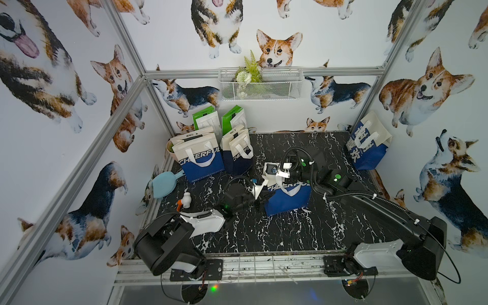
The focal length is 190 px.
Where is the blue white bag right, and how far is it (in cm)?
(366, 139), 96.5 cm
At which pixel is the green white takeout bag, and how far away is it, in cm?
(207, 118), 96.6 cm
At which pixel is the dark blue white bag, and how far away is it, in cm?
(238, 155), 90.1 cm
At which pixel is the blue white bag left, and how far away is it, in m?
(198, 153), 0.904 m
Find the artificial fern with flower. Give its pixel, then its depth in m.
(244, 78), 0.843 m
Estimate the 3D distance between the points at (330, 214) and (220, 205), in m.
0.530
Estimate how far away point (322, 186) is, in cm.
53.3
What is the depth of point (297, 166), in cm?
62.4
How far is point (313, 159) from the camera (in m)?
0.523
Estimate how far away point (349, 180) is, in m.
0.529
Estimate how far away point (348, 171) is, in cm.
105.0
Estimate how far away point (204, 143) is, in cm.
87.5
